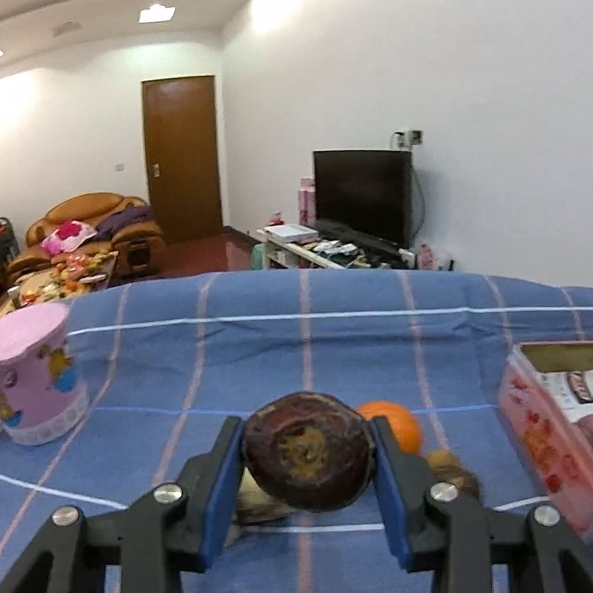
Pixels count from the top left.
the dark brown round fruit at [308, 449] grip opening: 0.04 metres.
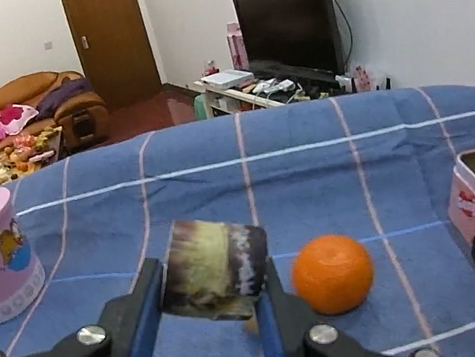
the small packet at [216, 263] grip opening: 0.03 metres.
